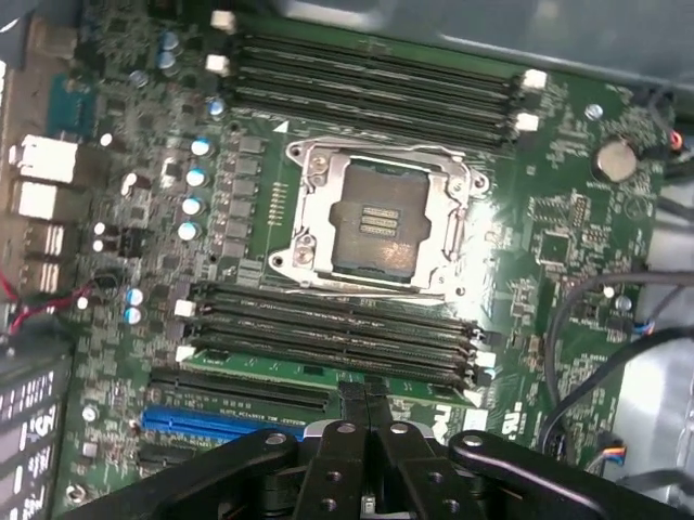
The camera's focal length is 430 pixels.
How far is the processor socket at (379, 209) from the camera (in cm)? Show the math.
Real size ≈ 7.4 cm
Endpoints: (372, 292), (385, 146)
Size in pixels = √((385 − 372)² + (292 − 146)²) = 147 px
Distance = focal length × real size / size in pixels = 430 × 7.4 / 147 = 21.6 cm
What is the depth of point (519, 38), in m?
0.198
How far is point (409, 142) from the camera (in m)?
0.215
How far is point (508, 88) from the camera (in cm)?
21.1
